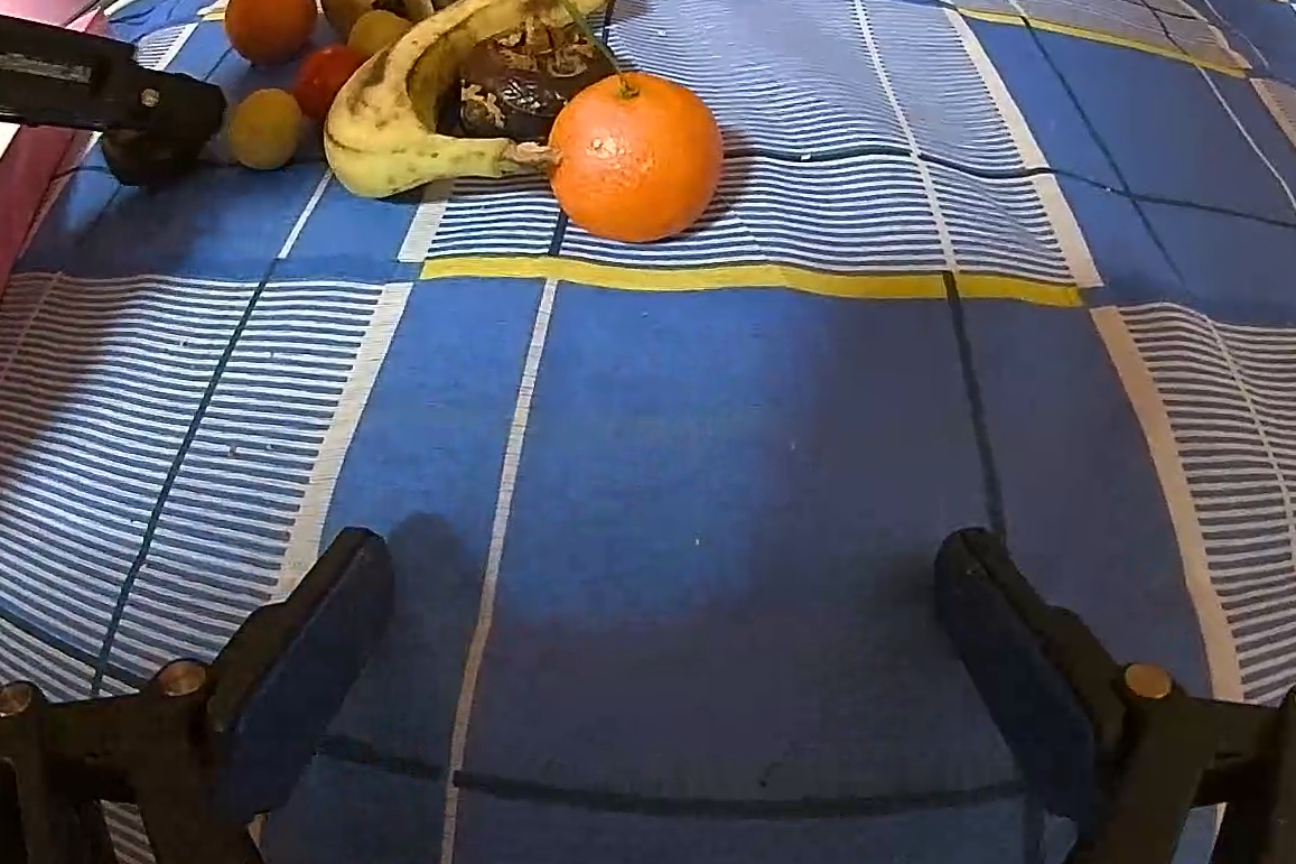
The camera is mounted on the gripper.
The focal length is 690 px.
Prompt: Horizontal direction for moving the orange at (635, 144) to the banana at (381, 138)? (left/right)
a: left b: right
Response: a

Prompt: Which side of the image would the red tomato at (331, 67) move toward on its way to the orange at (635, 144), the left or the right?
a: left b: right
Response: b

Prompt: Does the width of the orange at (635, 144) fall short of 9 cm?
a: No b: Yes
Response: b

